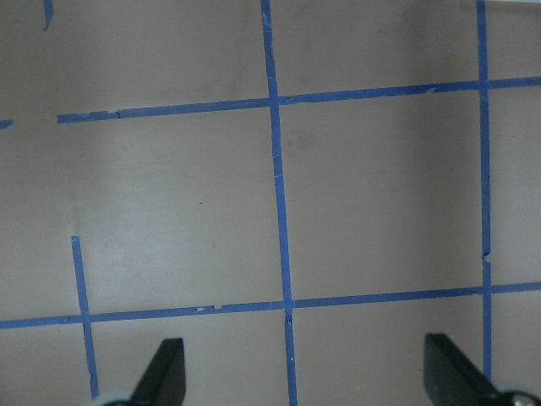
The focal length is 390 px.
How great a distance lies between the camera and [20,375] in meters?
0.49

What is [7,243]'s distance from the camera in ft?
1.54

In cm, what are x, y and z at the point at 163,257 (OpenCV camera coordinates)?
(-13.0, 6.5, 47.0)

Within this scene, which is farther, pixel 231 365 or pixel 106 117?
pixel 231 365

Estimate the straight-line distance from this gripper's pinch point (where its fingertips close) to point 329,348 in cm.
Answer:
34.9

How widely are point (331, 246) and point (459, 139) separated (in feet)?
0.63

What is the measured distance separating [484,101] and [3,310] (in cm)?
62.3

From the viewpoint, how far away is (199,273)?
0.47m

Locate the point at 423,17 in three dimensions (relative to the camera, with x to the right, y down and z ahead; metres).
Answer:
(0.168, -0.207, 0.436)

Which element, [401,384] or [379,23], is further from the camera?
[401,384]

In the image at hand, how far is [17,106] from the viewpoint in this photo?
45.1 centimetres

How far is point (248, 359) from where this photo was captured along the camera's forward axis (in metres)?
0.48

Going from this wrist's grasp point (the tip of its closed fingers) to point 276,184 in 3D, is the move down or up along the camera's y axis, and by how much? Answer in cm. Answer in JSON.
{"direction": "up", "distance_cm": 7.9}

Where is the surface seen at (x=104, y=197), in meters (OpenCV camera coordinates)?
(-0.197, -0.006, 0.463)

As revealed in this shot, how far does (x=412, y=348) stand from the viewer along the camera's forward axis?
48.1 cm

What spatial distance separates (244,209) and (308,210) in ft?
0.24

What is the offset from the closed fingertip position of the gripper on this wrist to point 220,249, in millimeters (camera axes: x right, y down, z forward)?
(-74, -2, 309)

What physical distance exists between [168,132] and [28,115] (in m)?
0.16

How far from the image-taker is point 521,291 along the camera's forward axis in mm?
471

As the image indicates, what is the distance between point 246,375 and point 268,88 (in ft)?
1.14

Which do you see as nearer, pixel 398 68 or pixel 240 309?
pixel 398 68

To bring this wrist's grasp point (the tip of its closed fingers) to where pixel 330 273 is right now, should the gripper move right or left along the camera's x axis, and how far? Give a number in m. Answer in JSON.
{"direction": "right", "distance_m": 0.058}

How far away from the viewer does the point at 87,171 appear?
459 millimetres

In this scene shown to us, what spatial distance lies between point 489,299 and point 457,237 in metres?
0.09

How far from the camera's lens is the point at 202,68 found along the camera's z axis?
445 millimetres
